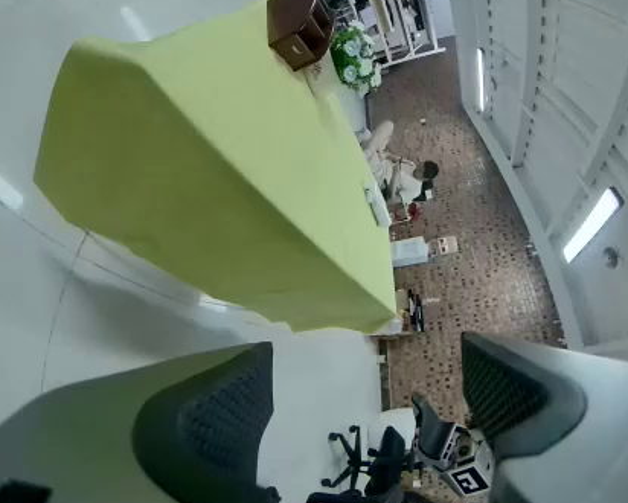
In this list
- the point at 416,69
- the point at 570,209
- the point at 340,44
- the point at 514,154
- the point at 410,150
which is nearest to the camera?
the point at 340,44

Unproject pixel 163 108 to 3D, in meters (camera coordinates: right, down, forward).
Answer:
(-0.164, -0.141, 0.204)

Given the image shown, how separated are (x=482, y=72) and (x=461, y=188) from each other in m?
1.984

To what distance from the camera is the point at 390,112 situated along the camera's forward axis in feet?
14.907

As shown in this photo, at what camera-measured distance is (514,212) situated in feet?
8.391

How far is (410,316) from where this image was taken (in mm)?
2409

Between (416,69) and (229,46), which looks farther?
(416,69)

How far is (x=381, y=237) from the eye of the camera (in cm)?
87.4

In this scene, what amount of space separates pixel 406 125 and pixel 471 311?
3.880 meters

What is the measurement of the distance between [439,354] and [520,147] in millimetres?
3363

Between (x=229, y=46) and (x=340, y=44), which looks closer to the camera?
(x=229, y=46)

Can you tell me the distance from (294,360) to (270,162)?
138.3cm

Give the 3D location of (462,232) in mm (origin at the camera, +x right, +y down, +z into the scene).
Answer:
(2125, -250, 2870)

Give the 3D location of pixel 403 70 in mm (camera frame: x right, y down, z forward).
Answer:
(2301, -5126, 5040)

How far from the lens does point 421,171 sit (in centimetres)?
210.1

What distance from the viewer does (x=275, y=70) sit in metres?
0.363

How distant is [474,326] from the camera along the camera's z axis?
2408 millimetres

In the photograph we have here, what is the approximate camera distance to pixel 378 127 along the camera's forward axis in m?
1.843

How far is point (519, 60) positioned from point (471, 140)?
5.689 ft

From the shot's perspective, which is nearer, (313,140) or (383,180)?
(313,140)

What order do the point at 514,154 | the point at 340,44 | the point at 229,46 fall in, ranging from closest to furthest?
1. the point at 229,46
2. the point at 340,44
3. the point at 514,154

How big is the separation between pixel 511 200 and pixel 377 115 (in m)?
3.589

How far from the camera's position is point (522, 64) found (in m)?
1.671
